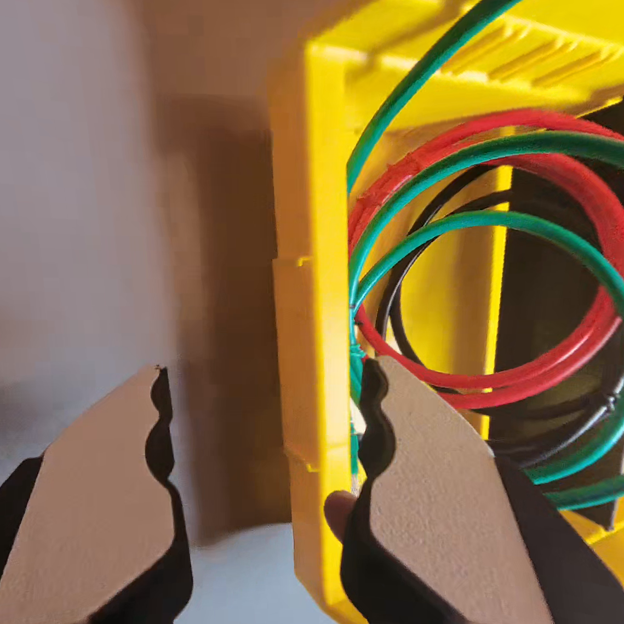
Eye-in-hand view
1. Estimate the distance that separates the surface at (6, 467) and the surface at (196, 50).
170 millimetres.
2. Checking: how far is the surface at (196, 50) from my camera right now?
182 millimetres.
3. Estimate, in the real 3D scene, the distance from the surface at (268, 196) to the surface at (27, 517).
158 millimetres.
